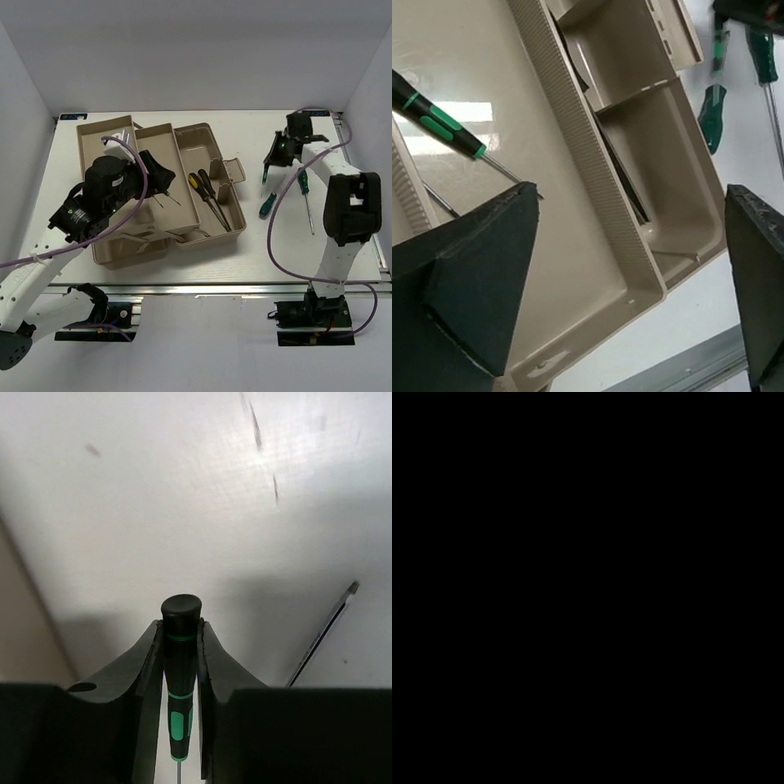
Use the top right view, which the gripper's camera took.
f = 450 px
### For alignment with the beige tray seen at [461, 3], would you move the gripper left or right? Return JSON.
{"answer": "left"}

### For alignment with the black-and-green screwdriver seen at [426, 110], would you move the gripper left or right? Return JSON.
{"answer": "left"}

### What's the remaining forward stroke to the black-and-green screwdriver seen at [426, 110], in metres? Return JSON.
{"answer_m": 0.093}

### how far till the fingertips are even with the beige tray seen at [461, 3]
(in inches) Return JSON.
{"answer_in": 6.6}

